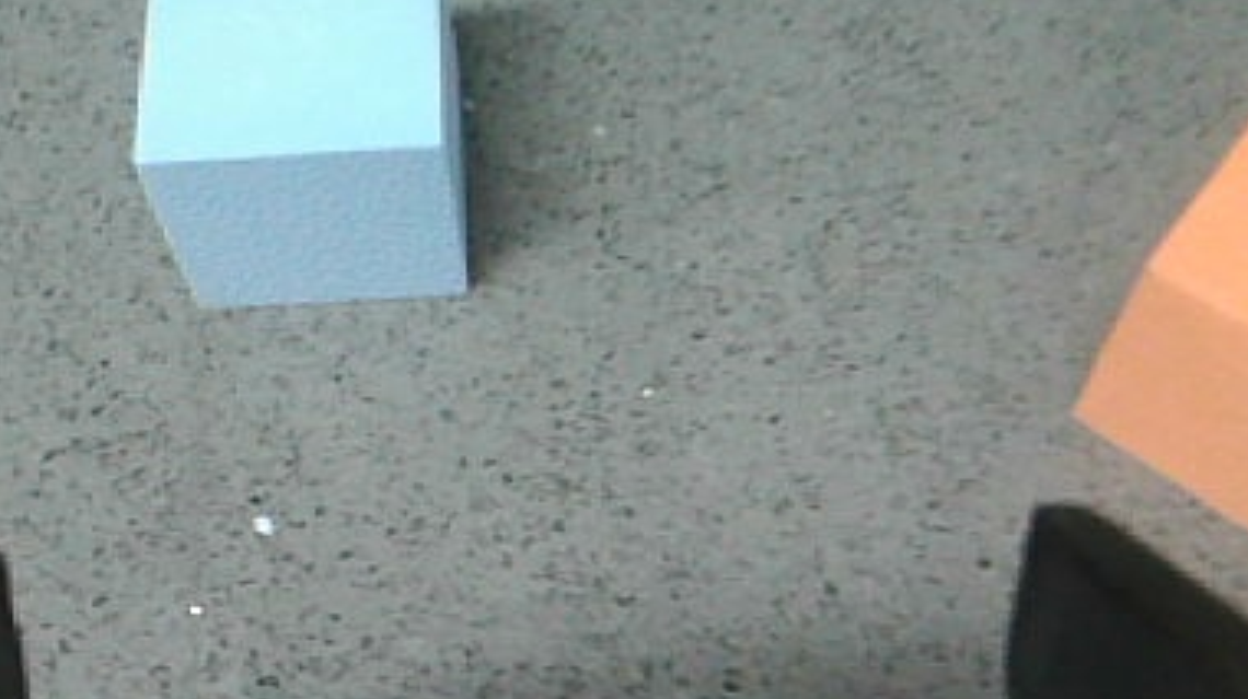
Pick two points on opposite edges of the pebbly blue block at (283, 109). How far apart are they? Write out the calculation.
Actual span ≈ 6.2 cm
Opposite edges: (140, 118), (458, 100)
Span in the image = √((458 - 140)² + (118 - 100)²) = 319 px
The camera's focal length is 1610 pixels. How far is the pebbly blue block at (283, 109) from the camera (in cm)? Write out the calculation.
Depth = focal length · actual span / span in the image = 1610 · 6.2 / 319 = 31.3 cm
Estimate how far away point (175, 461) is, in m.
0.34
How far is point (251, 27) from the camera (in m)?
0.32
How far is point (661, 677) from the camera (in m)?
0.31
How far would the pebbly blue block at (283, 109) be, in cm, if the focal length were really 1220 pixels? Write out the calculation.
Depth = focal length · actual span / span in the image = 1220 · 6.2 / 319 = 23.7 cm
